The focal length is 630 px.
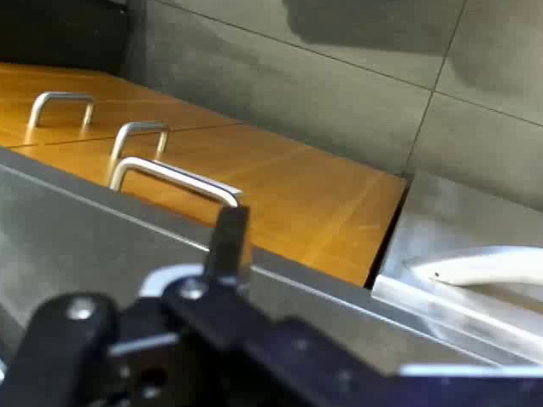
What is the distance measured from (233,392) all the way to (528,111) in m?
1.14

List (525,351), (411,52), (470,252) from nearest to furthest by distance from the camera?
(525,351) < (470,252) < (411,52)

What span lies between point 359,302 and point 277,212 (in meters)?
0.26

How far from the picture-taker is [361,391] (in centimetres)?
8.3

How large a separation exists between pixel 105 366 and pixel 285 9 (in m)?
1.18

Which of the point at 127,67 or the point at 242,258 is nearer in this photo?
the point at 242,258

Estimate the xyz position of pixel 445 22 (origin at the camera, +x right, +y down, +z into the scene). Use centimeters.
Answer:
(32.1, -33.5, 112.6)

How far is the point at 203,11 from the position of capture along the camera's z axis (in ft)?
4.12

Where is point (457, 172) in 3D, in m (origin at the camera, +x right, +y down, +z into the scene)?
(0.351, -0.058, 1.166)

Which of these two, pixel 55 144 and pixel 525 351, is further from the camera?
pixel 55 144

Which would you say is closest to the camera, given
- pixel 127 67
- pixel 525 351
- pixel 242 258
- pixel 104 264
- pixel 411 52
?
pixel 242 258

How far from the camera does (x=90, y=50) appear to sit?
3.861 feet

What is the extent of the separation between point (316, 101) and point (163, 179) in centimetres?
73.9

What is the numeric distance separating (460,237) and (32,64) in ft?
2.54

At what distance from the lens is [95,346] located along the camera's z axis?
0.331 feet

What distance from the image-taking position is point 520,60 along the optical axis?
110.2 centimetres

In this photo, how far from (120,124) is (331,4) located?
568mm

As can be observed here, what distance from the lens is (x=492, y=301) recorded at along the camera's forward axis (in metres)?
0.39

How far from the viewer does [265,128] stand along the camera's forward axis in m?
1.26

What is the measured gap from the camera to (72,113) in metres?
0.74

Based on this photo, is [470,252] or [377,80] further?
[377,80]

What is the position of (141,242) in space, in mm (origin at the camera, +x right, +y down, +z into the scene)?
(-74, 22, 367)

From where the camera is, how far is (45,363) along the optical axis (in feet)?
0.32
